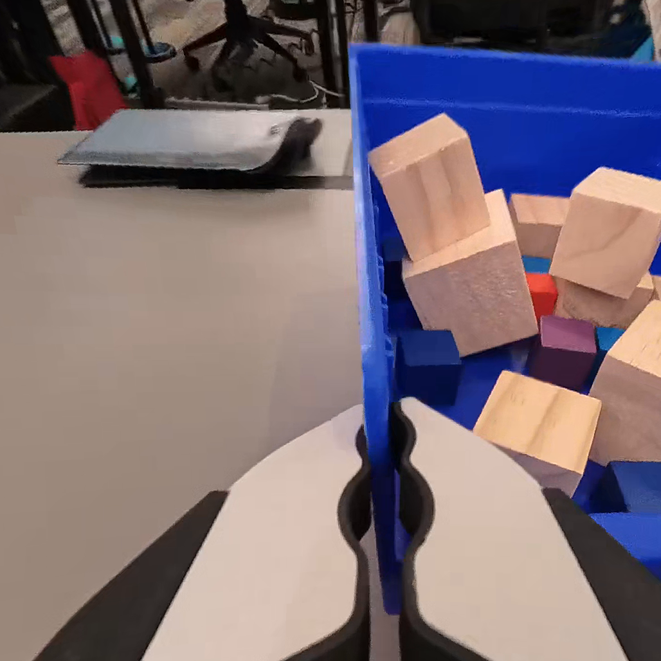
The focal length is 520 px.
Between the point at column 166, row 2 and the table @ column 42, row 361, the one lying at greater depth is the point at column 166, row 2.
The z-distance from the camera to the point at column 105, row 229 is 48.7 centimeters.
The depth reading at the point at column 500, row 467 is 9.3 centimeters.
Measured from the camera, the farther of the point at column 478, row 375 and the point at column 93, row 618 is the point at column 478, row 375.
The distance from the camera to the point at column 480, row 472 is 9.3 centimeters.
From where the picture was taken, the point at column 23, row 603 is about 23.1 centimeters away.
